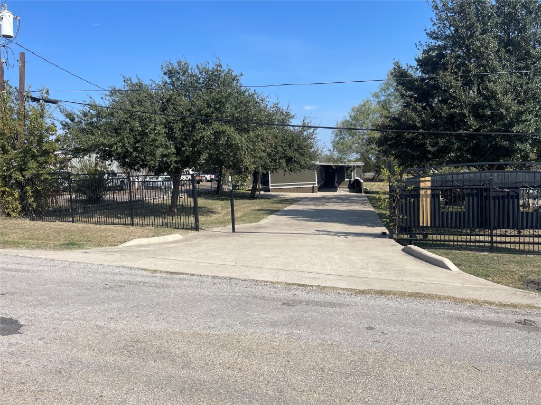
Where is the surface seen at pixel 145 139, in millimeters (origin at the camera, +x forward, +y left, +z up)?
(15766, 4840, 2435)

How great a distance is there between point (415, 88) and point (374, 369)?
51.2 ft

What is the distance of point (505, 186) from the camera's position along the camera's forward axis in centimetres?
1155

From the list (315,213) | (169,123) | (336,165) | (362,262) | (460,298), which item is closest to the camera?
(460,298)

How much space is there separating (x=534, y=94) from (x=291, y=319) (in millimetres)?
14003

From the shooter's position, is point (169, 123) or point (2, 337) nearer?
point (2, 337)

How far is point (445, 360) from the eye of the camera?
4.18 m

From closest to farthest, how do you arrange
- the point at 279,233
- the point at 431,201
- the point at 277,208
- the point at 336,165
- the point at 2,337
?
the point at 2,337 → the point at 431,201 → the point at 279,233 → the point at 277,208 → the point at 336,165

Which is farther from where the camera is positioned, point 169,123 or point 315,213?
point 315,213

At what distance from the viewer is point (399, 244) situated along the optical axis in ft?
37.6

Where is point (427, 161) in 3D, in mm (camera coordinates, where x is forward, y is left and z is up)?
(18312, -7018, 1834)

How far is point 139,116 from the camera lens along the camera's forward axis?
16234 millimetres

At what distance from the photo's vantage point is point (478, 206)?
10680mm

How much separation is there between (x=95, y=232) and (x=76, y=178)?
3.55 m

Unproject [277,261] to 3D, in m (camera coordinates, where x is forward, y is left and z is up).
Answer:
(9.38, -0.15, -1.35)

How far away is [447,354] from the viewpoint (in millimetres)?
4340

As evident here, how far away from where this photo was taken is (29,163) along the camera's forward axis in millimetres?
15242

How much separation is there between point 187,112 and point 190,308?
39.3 feet

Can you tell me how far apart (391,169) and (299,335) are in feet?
25.7

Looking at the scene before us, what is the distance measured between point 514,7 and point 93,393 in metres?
18.5

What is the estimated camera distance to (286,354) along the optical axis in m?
4.26

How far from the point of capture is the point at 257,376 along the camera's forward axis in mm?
3766

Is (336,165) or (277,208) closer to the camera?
(277,208)
